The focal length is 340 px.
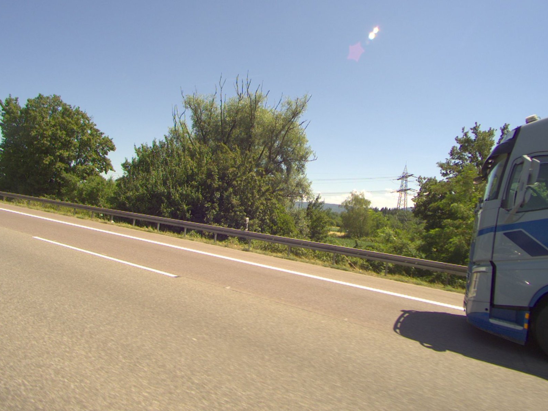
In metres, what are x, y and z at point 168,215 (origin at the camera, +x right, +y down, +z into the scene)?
(-6.13, 0.58, 19.30)

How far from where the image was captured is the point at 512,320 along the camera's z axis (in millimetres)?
5375

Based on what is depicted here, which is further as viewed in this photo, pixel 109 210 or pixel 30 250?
pixel 109 210

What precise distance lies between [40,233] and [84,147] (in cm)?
2492

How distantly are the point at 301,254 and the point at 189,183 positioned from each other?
8.90m

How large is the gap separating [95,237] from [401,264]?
11.1 meters

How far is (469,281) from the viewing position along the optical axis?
42.8 feet

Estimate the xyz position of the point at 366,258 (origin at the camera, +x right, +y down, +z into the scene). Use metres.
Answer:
(3.39, 1.90, 12.59)

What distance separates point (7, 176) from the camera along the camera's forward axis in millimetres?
32562

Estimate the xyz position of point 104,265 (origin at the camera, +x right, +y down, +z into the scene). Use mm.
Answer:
(-3788, 1298, 7361)

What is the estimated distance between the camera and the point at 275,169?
2594cm

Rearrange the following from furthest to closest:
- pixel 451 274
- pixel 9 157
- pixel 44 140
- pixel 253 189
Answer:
pixel 9 157 > pixel 44 140 > pixel 253 189 > pixel 451 274

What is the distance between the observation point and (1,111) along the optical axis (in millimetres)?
31196

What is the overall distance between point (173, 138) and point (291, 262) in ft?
52.9

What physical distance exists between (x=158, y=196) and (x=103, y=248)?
1124cm

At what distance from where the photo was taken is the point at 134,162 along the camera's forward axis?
23931mm

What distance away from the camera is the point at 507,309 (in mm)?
5843

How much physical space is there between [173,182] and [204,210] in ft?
9.13

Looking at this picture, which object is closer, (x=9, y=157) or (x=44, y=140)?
(x=44, y=140)

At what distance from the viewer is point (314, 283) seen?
867 cm

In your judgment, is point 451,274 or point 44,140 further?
point 44,140

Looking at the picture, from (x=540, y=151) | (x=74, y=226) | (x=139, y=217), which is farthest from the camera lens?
(x=139, y=217)

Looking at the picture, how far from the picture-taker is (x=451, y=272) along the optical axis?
11250 mm
